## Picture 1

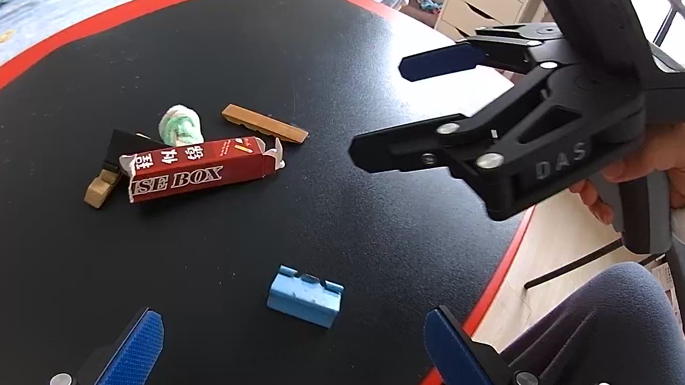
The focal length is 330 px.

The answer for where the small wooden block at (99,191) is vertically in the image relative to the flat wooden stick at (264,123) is down.
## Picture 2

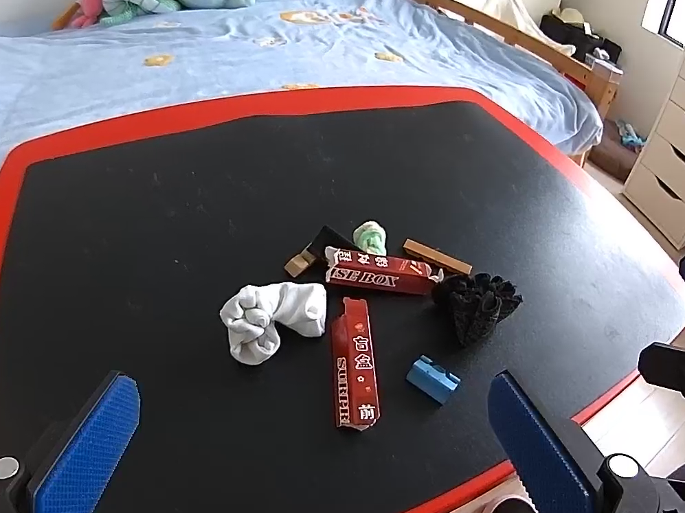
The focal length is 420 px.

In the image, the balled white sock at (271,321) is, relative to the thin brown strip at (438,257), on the left.
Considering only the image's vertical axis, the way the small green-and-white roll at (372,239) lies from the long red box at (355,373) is up.
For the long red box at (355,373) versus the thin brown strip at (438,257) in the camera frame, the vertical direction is down.
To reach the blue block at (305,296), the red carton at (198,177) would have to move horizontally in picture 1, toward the right.
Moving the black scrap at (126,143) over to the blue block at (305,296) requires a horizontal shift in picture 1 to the right.
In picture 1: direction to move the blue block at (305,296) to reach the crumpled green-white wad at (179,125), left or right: left
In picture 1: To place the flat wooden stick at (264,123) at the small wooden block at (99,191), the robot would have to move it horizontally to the left in the image.
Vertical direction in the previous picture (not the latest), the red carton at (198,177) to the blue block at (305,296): down.
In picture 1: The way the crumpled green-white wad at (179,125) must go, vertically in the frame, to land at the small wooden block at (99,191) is down.
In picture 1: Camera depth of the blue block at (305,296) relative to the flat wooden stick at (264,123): closer.
